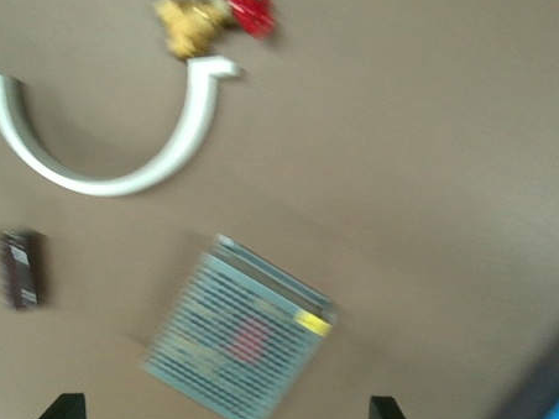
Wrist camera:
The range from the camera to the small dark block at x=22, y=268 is 36.8 centimeters.
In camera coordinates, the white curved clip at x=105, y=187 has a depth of 35.0 centimeters.
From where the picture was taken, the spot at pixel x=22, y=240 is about 37.0 centimeters away.
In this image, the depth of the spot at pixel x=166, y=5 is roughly 32.6 centimeters.
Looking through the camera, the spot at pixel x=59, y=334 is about 40.1 centimeters away.
